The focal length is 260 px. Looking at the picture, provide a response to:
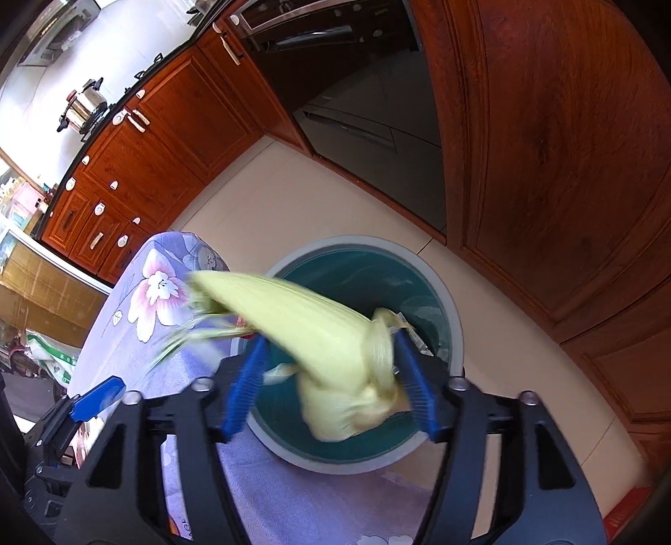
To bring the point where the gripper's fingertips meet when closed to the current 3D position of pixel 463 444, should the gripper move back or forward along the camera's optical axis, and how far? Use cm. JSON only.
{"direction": "back", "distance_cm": 8.0}

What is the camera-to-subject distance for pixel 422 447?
1.579 feet

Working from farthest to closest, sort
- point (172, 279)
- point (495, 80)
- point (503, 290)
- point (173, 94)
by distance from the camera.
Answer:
point (173, 94)
point (503, 290)
point (172, 279)
point (495, 80)

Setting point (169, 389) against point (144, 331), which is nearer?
point (169, 389)

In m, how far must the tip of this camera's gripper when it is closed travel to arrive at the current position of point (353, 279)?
0.202

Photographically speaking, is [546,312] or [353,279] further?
[546,312]

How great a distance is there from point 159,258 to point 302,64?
475mm

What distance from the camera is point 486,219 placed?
37.9cm

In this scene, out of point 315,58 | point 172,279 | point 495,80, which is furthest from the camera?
point 315,58

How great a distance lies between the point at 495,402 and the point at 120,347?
1.442ft

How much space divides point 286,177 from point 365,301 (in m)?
0.872

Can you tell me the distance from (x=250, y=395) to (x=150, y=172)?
4.355 ft

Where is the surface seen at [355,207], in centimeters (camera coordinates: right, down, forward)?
(8.1, -21.2, 85.1)

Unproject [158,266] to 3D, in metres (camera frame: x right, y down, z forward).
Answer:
(-0.261, -0.006, 0.326)

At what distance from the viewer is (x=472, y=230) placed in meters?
0.447

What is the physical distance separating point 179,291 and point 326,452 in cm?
28.1

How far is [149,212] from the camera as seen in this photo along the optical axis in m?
1.078

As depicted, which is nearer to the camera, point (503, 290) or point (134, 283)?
point (134, 283)

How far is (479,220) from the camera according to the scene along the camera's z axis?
40.0cm

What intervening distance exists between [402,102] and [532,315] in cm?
49.4

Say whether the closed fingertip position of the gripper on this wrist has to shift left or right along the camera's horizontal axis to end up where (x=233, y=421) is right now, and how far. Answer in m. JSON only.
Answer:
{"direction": "left", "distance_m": 0.031}

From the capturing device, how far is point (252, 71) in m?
0.607

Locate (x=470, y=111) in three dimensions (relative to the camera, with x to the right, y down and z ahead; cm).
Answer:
(16.7, -19.1, 23.4)

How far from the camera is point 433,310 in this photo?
23.5 cm

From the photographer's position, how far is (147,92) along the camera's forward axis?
70.6 cm

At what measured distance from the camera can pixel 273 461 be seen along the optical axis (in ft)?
0.662

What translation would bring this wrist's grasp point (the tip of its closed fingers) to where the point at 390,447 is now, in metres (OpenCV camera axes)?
(0.048, 0.112, 0.046)
